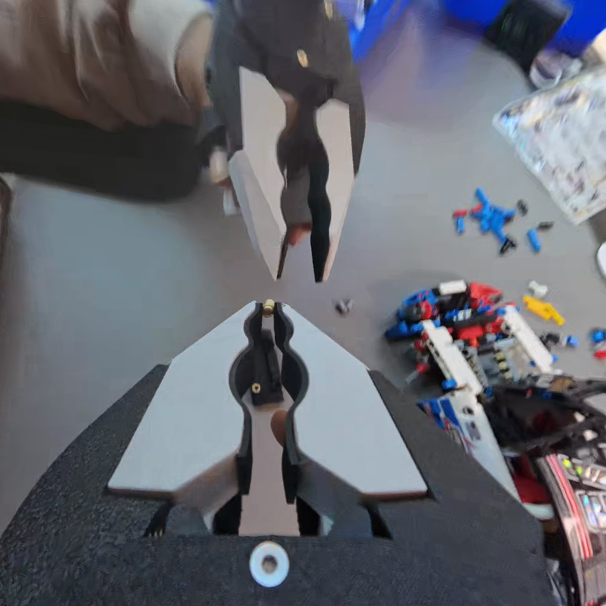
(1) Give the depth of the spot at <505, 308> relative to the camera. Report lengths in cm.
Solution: Approx. 29.2 cm.
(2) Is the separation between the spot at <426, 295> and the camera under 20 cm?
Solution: No.
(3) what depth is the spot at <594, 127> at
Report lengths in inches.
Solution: Approx. 18.2 in.
